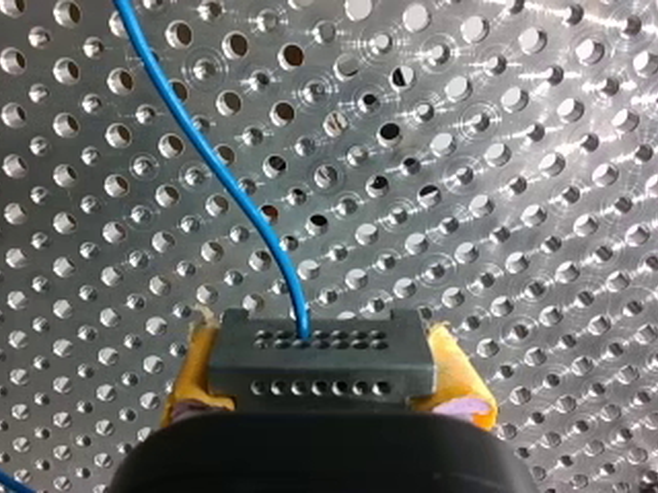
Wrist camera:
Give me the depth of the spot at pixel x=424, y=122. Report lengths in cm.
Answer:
22.8
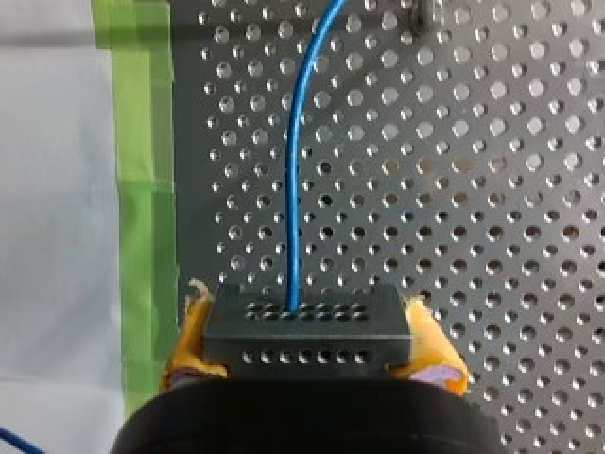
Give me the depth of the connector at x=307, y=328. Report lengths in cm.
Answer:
10.8
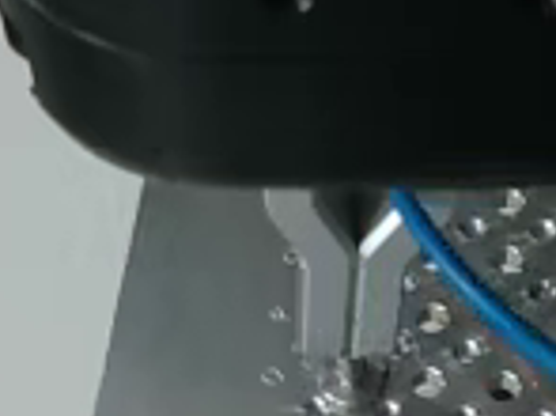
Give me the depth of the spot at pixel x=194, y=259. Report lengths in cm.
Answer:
34.1
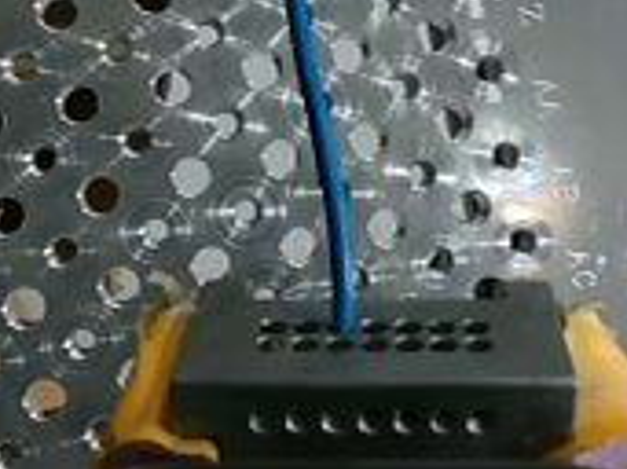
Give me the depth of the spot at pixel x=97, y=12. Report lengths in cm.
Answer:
23.4
